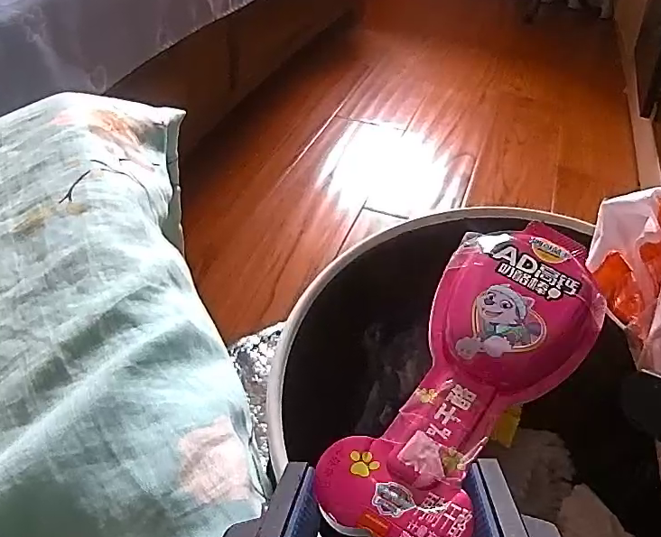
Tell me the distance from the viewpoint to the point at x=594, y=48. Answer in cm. 165 centimetres.
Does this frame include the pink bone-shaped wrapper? Yep.
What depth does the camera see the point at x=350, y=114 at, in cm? 123 centimetres.
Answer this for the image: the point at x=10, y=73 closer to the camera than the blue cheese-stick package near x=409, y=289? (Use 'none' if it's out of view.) none
